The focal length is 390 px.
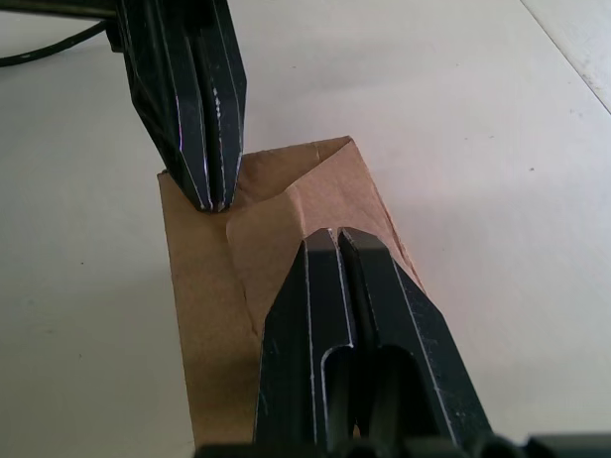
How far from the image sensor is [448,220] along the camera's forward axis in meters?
0.181

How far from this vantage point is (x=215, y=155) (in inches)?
4.24

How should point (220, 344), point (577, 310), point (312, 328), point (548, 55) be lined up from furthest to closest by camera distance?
point (548, 55)
point (577, 310)
point (220, 344)
point (312, 328)

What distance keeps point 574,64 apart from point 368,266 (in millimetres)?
250

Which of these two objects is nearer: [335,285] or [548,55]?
[335,285]

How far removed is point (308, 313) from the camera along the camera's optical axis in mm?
64

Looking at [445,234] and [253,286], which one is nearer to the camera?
[253,286]

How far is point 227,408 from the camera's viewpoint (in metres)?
0.093

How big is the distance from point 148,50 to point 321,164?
0.194 ft

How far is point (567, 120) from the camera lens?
0.703ft

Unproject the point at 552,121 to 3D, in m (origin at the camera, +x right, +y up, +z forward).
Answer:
(0.139, 0.060, 0.214)

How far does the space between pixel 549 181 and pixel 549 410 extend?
0.111m

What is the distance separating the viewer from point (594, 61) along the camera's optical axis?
0.237 metres

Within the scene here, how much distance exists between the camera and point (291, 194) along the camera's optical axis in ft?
0.382

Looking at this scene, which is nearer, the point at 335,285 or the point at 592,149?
the point at 335,285

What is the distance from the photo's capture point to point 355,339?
0.202 feet

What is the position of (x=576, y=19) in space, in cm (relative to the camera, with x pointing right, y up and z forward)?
(18.3, 14.1, 25.5)

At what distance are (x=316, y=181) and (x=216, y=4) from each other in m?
0.062

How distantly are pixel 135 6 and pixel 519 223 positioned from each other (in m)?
0.177

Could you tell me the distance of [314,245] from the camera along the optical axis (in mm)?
89

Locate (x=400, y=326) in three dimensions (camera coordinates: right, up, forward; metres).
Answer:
(0.015, -0.016, 0.062)

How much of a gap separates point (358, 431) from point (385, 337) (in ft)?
0.065

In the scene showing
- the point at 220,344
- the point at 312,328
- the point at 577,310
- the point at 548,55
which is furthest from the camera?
the point at 548,55
